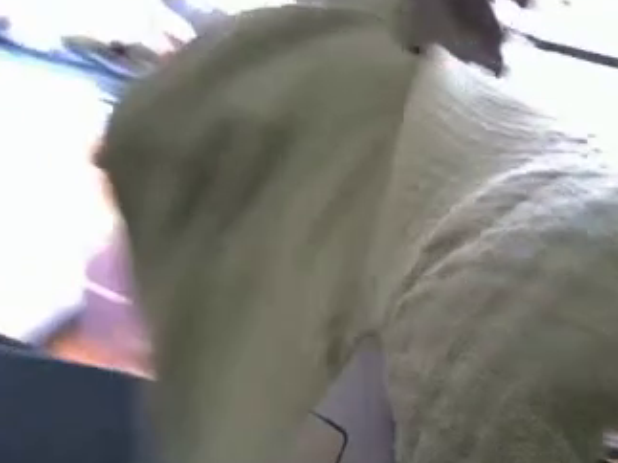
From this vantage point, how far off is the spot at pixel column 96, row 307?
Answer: Approximately 27 in
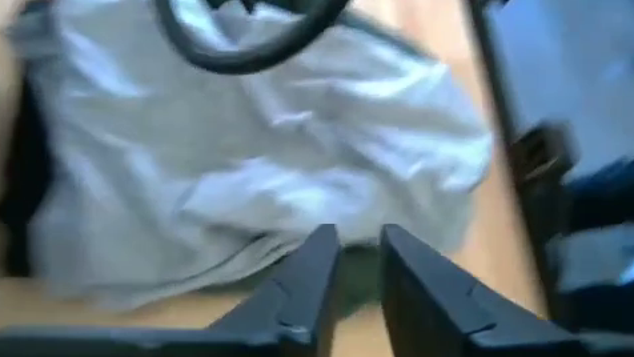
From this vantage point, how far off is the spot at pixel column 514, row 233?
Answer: Approximately 16 in
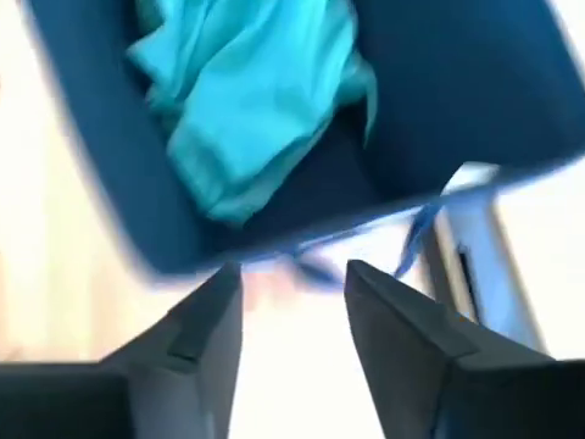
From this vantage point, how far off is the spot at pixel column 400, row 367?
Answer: Approximately 3 in
